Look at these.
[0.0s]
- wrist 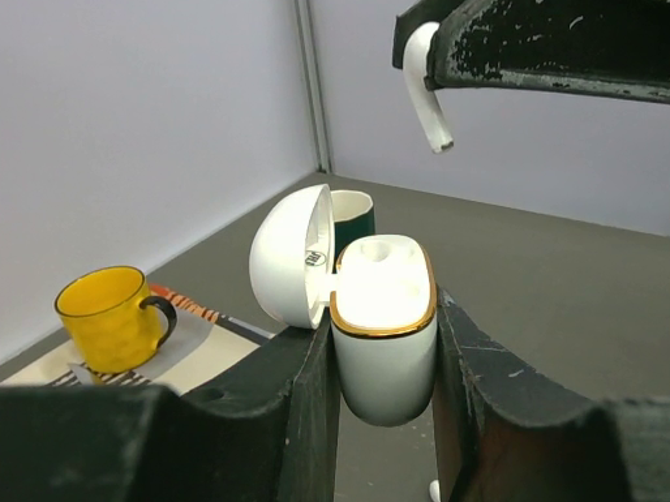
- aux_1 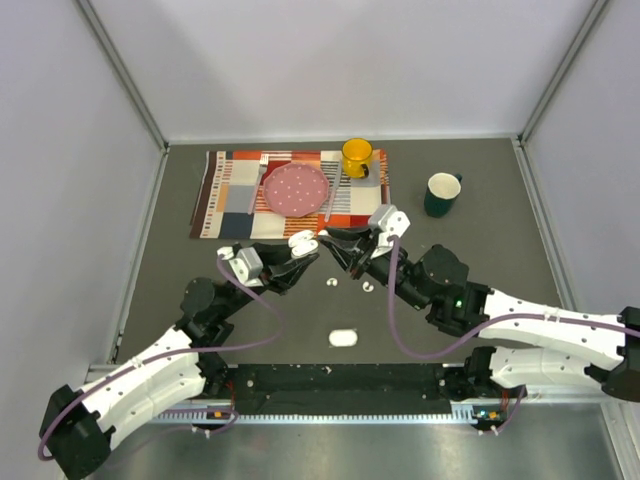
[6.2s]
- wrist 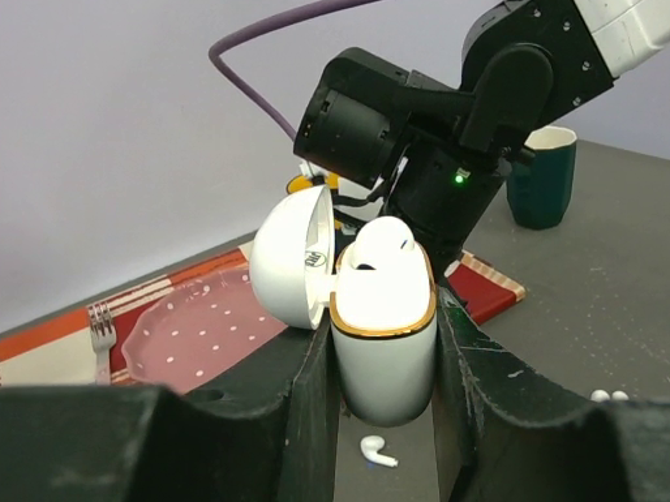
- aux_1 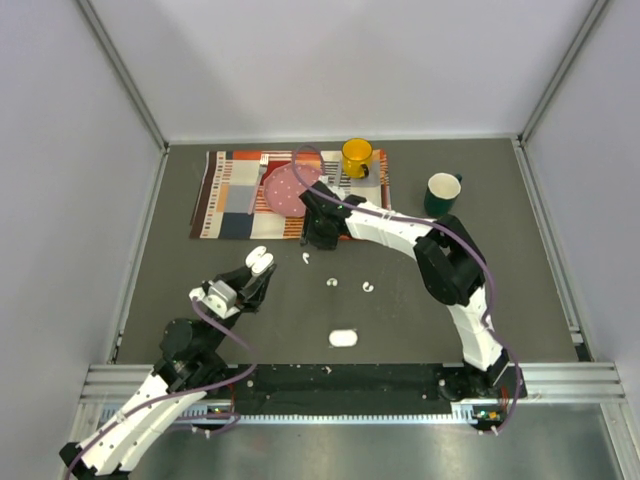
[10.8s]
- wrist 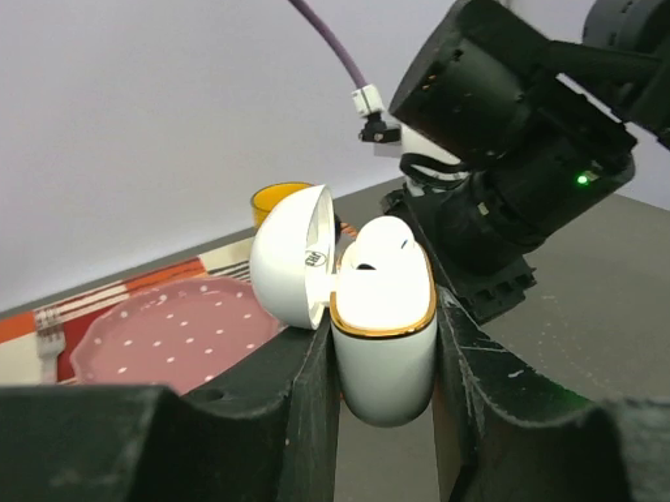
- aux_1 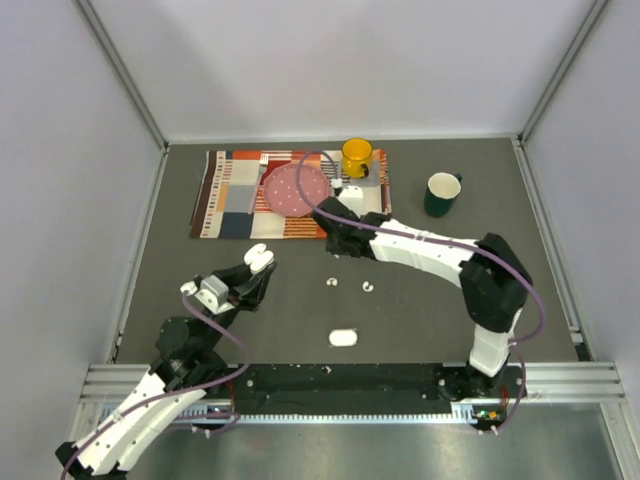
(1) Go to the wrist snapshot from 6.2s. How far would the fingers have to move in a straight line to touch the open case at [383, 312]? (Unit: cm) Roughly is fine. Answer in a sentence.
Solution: The straight-line distance between the gripper tips and the open case at [383, 312] is 5 centimeters.
